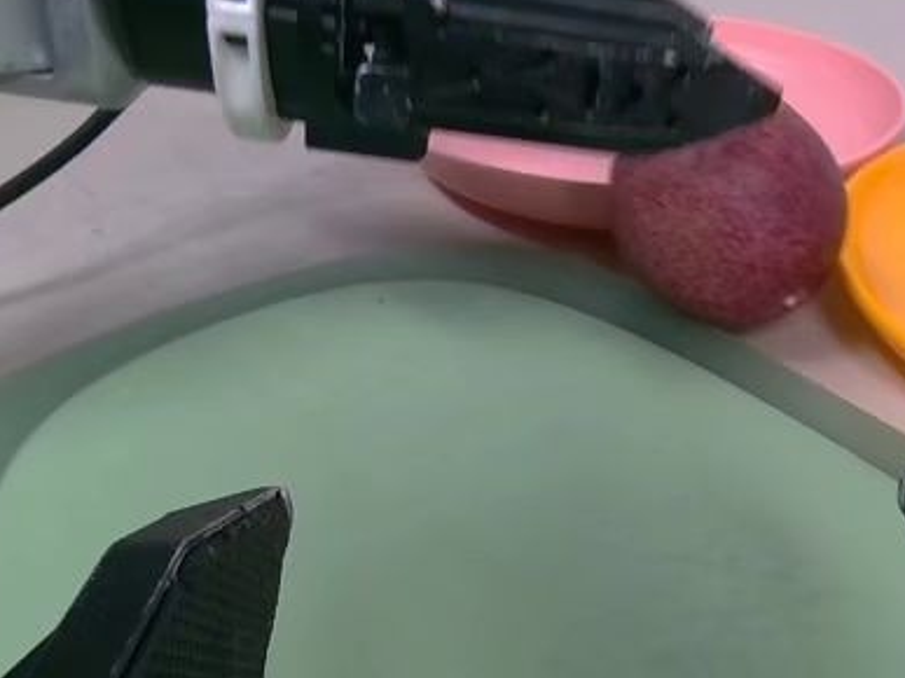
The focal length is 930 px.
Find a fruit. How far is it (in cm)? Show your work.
Position in the image: (726, 220)
Edges: (626, 262), (844, 192)
Size in the image = √((844 - 626)² + (262 - 192)²) = 229 px
True size ≈ 5.9 cm
Distance from the camera = focal length × true size / size in the image = 930 × 5.9 / 229 = 24.0 cm
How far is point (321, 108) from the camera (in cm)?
19.3
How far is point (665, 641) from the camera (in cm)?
17.4
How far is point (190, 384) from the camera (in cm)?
23.7
